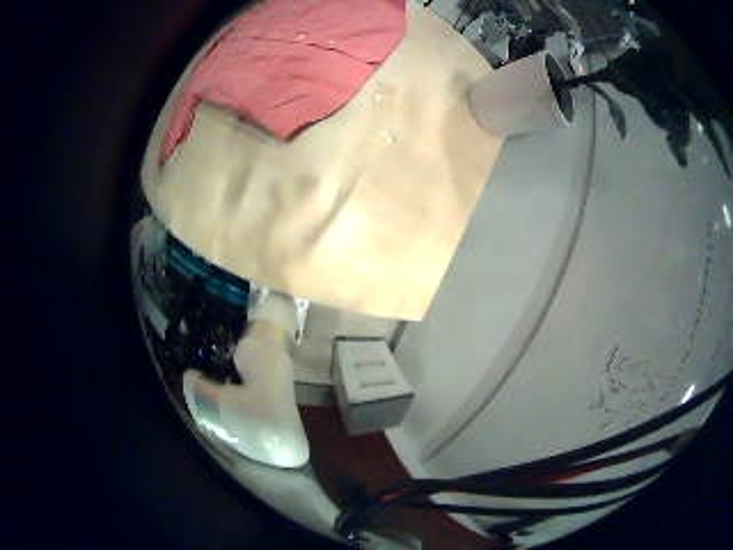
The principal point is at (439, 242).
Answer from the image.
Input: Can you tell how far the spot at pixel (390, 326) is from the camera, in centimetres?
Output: 122.6 centimetres.
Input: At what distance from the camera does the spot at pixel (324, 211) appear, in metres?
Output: 0.260 metres.
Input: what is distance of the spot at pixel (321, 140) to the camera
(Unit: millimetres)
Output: 226 millimetres.
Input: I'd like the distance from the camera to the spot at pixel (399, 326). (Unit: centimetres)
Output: 123.4 centimetres.
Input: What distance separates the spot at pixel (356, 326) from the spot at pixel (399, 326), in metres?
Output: 0.331 metres.
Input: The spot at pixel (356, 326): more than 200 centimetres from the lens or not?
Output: No.
